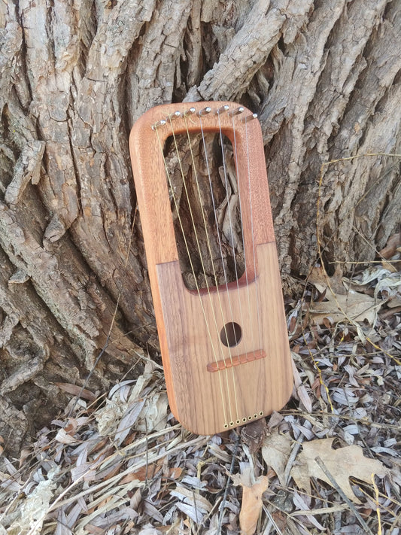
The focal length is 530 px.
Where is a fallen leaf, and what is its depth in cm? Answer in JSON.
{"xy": [334, 466], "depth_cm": 55.4}
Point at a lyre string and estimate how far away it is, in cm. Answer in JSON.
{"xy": [201, 259], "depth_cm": 62.9}
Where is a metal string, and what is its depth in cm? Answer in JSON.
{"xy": [210, 253], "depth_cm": 67.7}
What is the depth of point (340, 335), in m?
0.725
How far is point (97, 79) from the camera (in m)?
0.570
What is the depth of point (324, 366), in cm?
68.2
